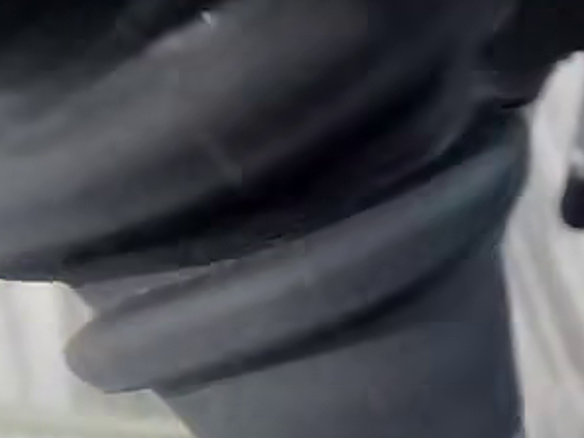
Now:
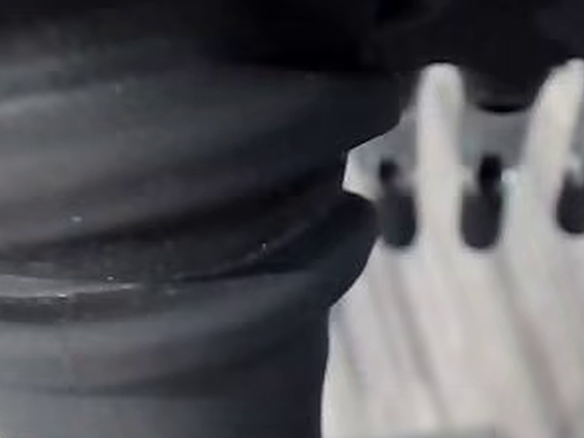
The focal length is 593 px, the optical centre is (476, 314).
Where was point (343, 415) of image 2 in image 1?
hidden
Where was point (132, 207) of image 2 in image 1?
on the gripper
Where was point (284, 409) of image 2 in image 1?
on the gripper
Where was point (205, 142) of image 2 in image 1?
on the gripper
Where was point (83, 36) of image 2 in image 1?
on the gripper
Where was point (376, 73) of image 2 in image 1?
on the gripper
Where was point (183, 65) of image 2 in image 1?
on the gripper
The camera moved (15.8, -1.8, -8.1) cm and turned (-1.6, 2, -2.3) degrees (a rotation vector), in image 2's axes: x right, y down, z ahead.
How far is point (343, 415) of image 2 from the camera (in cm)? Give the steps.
Same point in image 1: hidden, so can't triangulate
Estimated depth ~ 74.2 cm
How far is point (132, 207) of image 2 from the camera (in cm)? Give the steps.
Same point in image 1: it moves with the camera, so can't triangulate
Estimated depth ~ 4.8 cm
